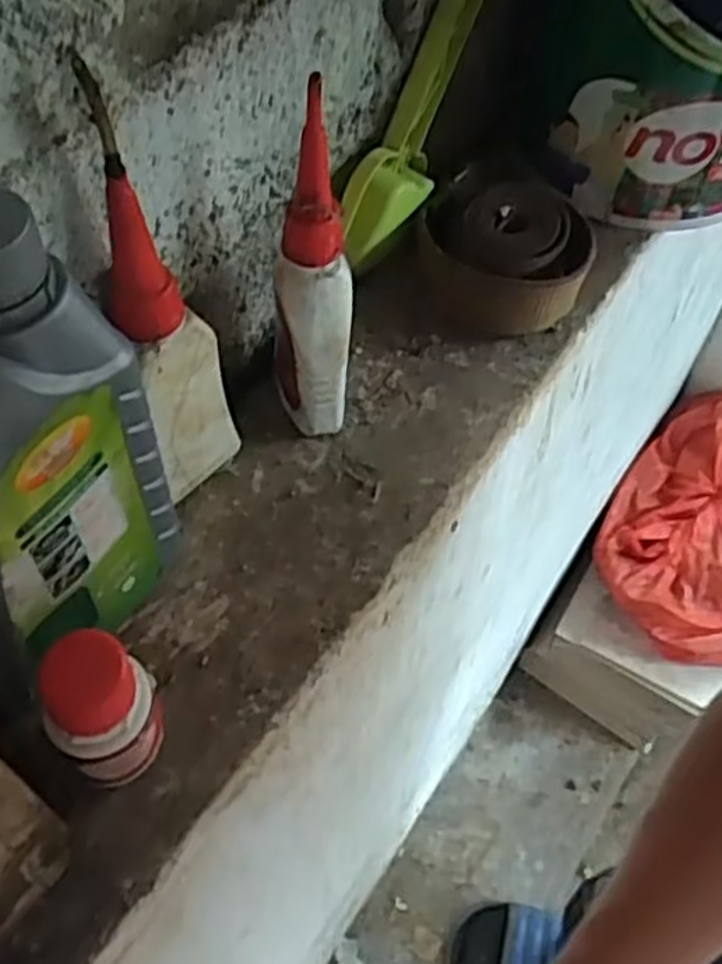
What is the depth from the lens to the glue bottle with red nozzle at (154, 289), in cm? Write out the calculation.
Edge pixels: (72, 50), (222, 468)
Real size parallel to the image plane ~ 18.3 cm
Size in the image = sqrt((222 - 72)**2 + (468 - 50)**2) = 444 px
Focal length ~ 910 px
Depth = focal length * real size / size in the image = 910 * 18.3 / 444 = 37.5 cm
